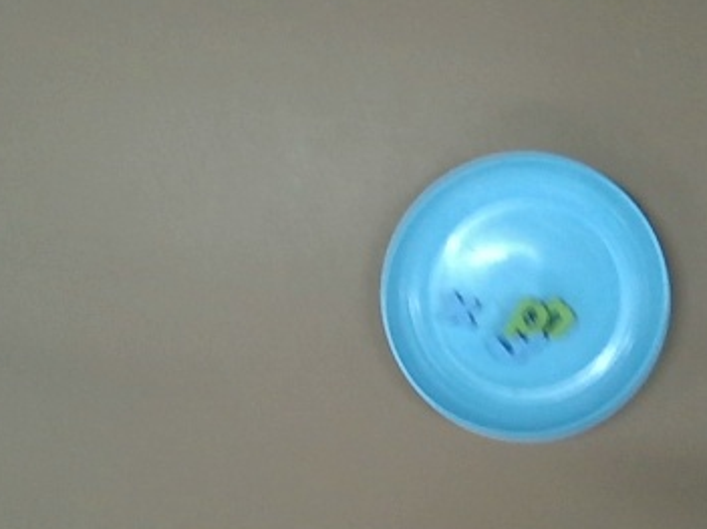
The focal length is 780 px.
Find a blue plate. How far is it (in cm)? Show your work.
Position in the image: (524, 270)
Edges: (381, 295), (669, 295)
Span in the image = 669 − 381 = 288 px
Actual span ≈ 20.1 cm
Depth = focal length × actual span ÷ span in the image = 780 × 20.1 ÷ 288 = 54.4 cm
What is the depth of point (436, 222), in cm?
56.3
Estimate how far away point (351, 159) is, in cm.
58.3
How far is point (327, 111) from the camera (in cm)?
58.3
